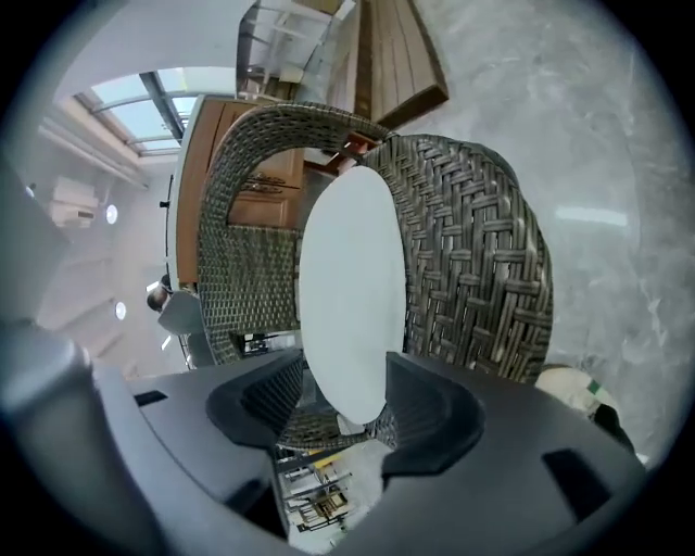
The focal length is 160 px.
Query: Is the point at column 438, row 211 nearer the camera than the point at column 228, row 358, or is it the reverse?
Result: The point at column 438, row 211.
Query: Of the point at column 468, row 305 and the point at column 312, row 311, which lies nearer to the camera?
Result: The point at column 468, row 305.
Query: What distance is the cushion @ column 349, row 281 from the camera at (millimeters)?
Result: 222 millimeters.
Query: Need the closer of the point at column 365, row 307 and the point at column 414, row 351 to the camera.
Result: The point at column 414, row 351.
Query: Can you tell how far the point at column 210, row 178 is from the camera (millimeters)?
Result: 235 millimeters.
